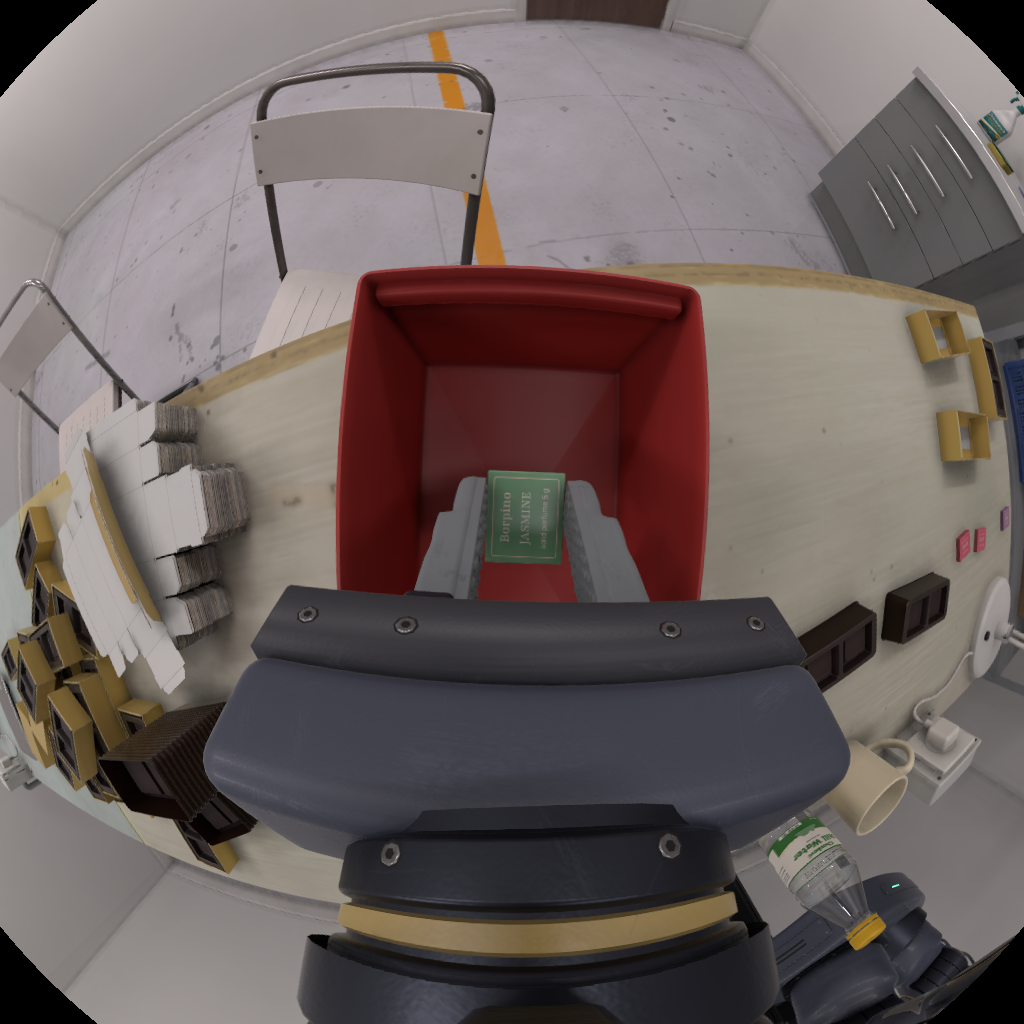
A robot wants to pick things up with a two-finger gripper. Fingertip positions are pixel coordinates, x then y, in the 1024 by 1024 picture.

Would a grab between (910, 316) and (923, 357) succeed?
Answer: No

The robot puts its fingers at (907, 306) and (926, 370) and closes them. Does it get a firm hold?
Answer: Yes

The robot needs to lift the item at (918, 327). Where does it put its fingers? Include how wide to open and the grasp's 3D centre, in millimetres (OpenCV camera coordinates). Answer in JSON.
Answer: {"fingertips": [[907, 307], [926, 369]], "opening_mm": 77, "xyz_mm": [474, -203, 255]}

